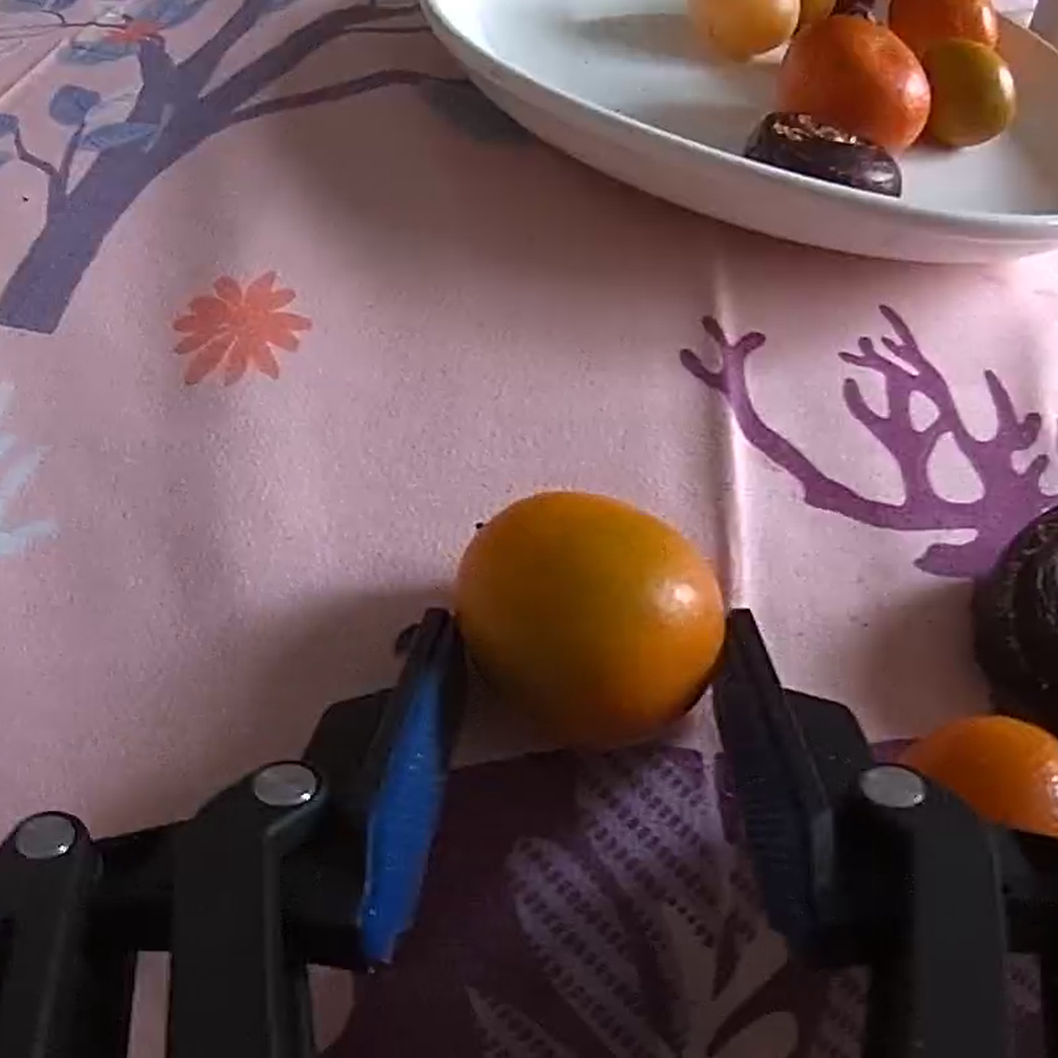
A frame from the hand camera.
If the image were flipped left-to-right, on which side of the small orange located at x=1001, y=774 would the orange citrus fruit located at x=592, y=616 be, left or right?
right

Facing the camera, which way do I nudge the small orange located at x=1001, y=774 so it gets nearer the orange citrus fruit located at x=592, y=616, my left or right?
right

